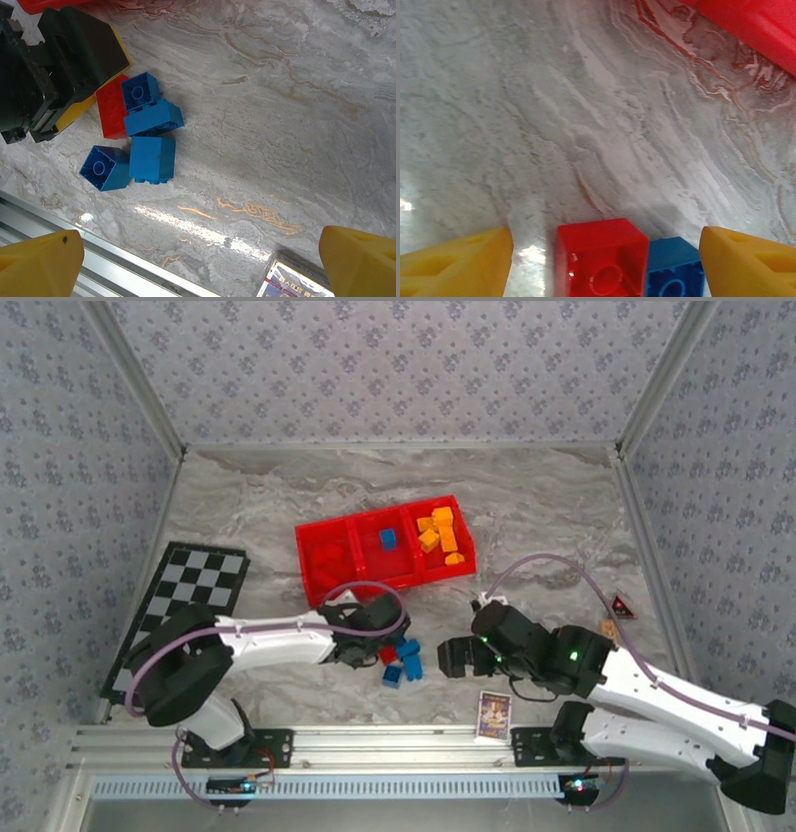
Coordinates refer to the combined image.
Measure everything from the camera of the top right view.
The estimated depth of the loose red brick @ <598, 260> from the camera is 88 mm.
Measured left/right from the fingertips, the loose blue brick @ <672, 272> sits 30 mm to the right.
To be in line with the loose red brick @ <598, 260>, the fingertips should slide 2 mm to the left.
